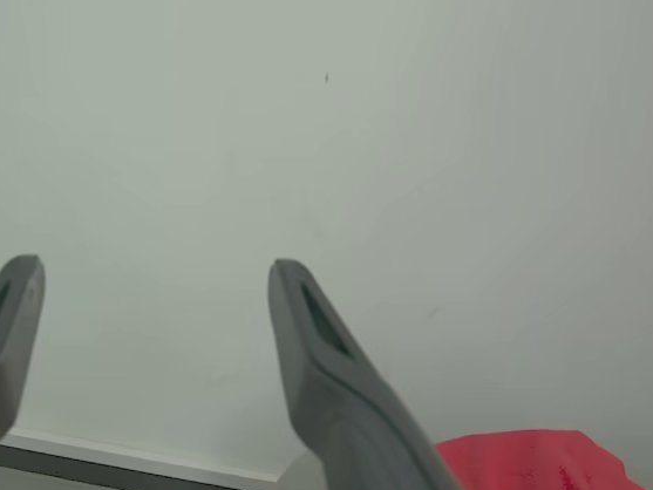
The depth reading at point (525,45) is 64 cm.
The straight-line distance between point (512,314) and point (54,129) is 57 cm.
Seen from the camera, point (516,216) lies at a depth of 70 cm.
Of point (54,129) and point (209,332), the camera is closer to point (54,129).
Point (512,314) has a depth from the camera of 75 cm.
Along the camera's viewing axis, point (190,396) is 74 cm out.
